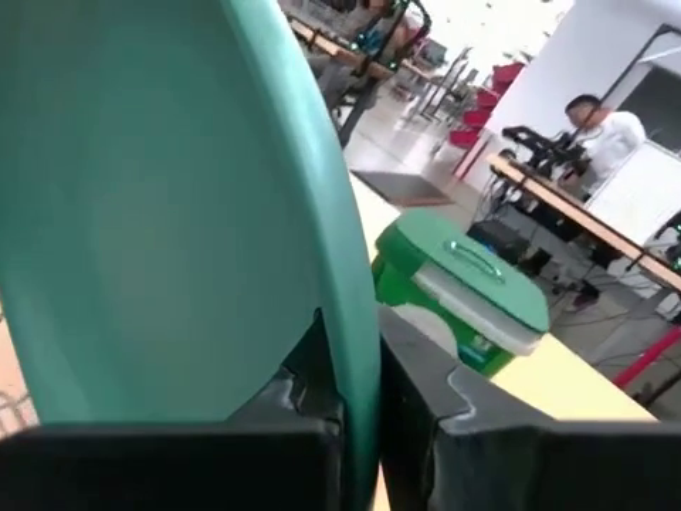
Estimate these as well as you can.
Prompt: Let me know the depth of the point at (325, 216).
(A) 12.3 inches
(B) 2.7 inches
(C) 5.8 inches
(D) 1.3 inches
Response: B

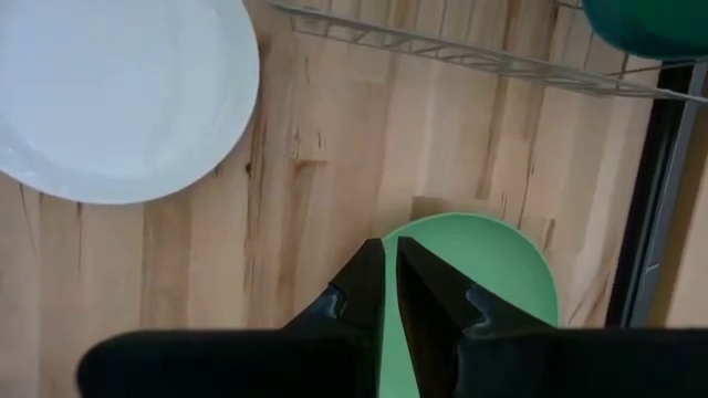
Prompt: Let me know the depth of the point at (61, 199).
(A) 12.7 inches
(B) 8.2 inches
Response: A

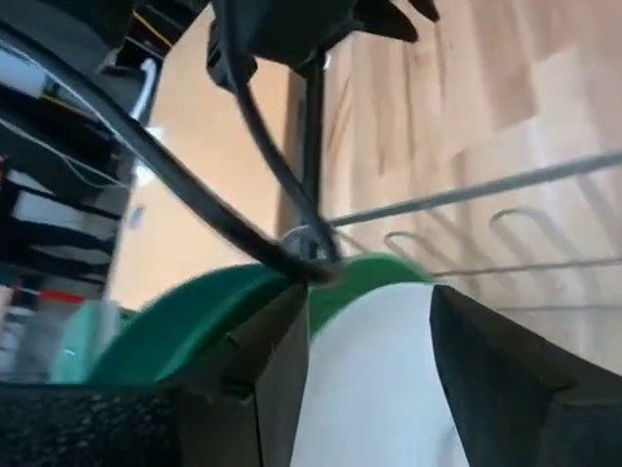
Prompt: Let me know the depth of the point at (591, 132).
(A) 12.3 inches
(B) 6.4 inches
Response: A

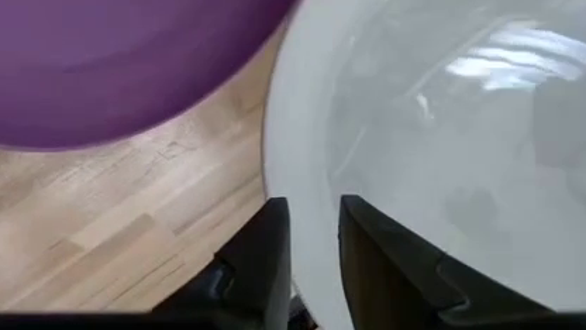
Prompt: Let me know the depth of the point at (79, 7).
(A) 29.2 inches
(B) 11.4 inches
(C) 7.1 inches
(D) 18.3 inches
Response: C

